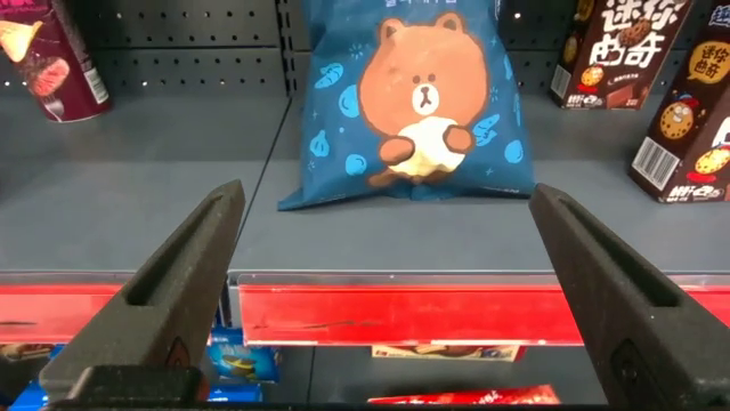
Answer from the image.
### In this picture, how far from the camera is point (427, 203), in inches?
I'd say 11.5 in.

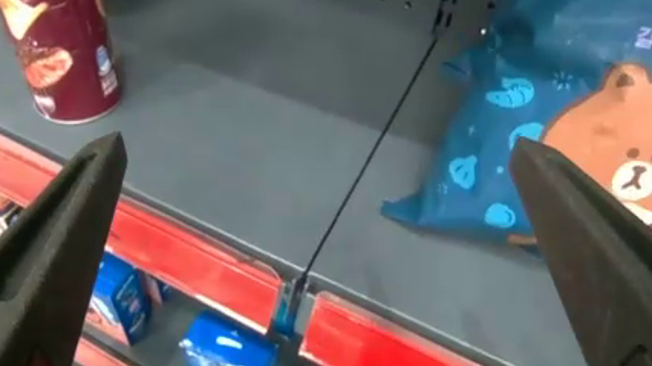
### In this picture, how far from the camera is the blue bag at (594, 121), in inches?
I'd say 9.4 in.

